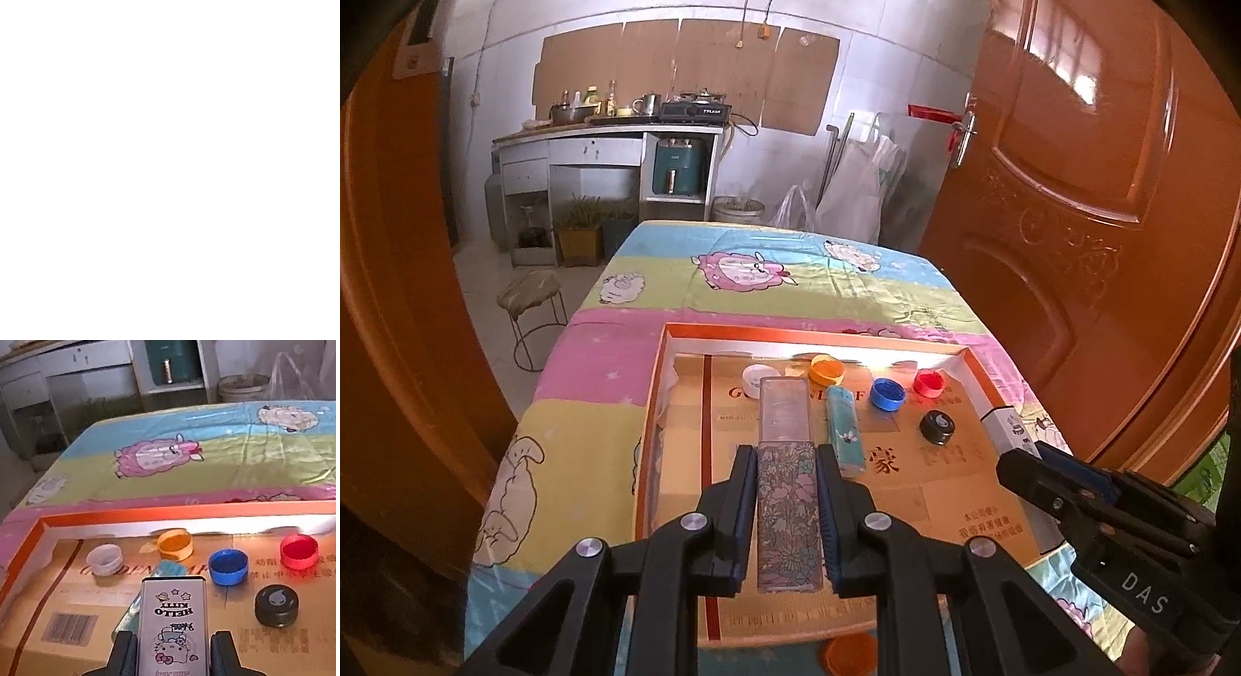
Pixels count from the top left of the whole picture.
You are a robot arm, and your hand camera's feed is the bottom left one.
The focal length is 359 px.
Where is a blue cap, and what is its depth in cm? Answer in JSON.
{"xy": [228, 567], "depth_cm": 26.5}
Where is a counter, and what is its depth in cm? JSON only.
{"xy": [241, 459], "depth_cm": 40.7}
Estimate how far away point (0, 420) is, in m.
2.076
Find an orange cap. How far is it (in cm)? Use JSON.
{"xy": [175, 543], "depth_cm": 30.3}
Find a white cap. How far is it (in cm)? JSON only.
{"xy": [104, 558], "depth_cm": 30.1}
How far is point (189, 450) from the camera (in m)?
0.453
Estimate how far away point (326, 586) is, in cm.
24.1
